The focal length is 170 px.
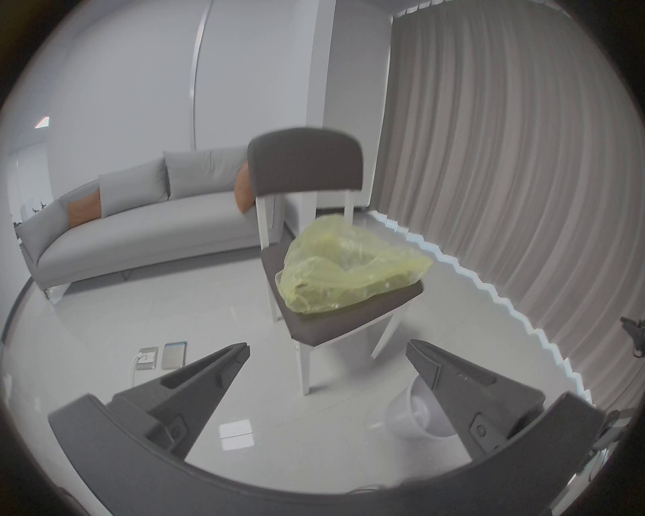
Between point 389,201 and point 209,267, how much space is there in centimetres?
203.7

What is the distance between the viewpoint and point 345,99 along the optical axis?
145.2cm

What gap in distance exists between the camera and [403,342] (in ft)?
2.408

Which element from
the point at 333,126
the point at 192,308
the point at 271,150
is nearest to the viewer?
the point at 271,150

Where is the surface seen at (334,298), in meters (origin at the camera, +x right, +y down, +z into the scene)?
(0.022, 0.074, 0.319)

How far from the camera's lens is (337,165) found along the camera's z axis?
0.520 metres

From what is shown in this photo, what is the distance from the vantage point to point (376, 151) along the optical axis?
6.360ft

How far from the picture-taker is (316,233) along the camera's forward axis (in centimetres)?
45.6

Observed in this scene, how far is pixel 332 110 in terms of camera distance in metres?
1.477

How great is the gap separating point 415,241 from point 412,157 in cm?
93.3

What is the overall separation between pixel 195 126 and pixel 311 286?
1.883 m

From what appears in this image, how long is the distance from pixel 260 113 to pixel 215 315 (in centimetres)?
172.8

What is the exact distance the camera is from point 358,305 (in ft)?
1.151

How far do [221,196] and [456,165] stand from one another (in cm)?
193.5

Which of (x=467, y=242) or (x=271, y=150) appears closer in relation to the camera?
(x=271, y=150)

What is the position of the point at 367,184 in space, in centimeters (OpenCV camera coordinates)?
(56.9, -96.9, 211.4)

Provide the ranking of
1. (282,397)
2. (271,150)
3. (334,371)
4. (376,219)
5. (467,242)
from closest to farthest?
(271,150) → (282,397) → (334,371) → (467,242) → (376,219)

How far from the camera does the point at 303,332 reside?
0.302 metres

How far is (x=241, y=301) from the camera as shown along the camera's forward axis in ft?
2.894

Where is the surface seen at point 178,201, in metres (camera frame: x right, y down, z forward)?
(-1.078, -0.431, 1.030)

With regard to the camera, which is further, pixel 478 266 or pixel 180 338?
pixel 478 266

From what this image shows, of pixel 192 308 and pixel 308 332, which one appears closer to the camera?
pixel 308 332

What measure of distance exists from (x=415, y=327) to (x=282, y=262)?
29.86 inches
